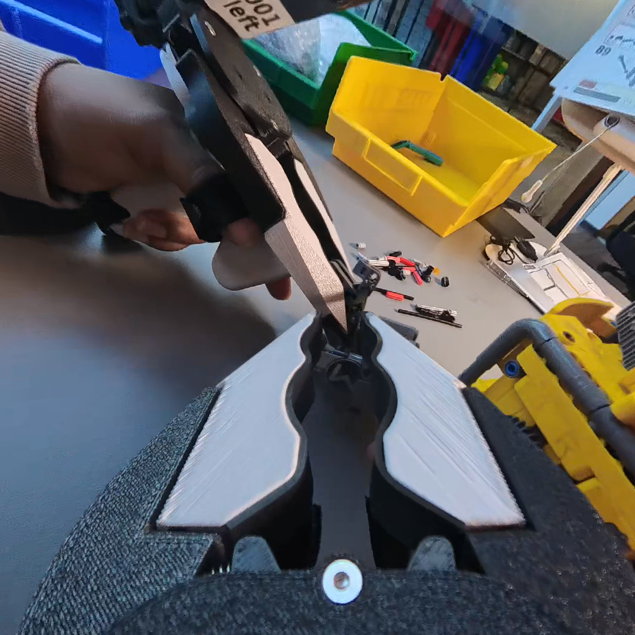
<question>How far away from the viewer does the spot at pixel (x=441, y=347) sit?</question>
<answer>Approx. 11.4 in</answer>
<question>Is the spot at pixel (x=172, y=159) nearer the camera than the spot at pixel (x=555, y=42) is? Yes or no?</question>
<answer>Yes</answer>
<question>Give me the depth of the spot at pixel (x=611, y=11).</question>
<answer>Approx. 119.6 in</answer>
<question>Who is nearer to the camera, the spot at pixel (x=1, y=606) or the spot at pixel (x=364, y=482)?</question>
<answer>The spot at pixel (x=1, y=606)</answer>
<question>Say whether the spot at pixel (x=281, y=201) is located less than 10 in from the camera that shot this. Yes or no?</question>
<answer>Yes</answer>
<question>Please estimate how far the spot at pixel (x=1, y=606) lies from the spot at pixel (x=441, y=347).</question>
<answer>Approx. 11.0 in</answer>
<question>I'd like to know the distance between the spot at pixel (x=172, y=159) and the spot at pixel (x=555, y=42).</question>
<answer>Approx. 182.7 in</answer>
